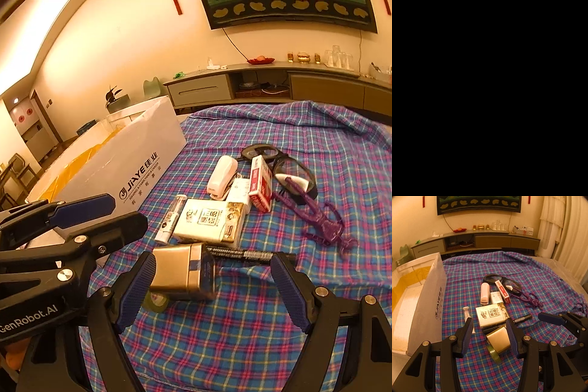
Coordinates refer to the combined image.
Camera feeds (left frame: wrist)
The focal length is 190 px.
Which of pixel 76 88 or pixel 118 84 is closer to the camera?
pixel 118 84

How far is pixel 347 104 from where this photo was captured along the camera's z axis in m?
0.876

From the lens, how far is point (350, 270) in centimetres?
13.0

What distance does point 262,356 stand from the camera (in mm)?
104

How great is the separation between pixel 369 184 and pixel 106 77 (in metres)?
2.961

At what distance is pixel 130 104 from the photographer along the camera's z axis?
7.186ft

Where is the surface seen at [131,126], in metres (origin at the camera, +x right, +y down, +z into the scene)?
(-0.100, -0.107, 0.261)

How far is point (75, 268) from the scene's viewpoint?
2.53 inches

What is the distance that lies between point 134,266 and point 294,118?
1.337ft

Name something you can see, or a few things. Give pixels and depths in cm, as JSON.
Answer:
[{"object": "gold box", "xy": [180, 271], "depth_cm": 15.1}, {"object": "tissue pack", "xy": [209, 220], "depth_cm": 20.8}, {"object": "purple toy", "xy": [318, 217], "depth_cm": 17.0}, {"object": "black marker", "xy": [243, 255], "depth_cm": 17.7}]

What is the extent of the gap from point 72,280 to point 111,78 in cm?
284.8

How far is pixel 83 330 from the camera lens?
16.4cm

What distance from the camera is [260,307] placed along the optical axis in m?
0.145

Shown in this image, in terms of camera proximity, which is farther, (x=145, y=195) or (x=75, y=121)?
(x=75, y=121)

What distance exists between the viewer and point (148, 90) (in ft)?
6.294

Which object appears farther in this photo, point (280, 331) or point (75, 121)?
point (75, 121)

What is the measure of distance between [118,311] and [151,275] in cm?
4.1

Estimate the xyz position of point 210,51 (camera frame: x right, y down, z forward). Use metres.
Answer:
(0.103, -1.398, 1.380)
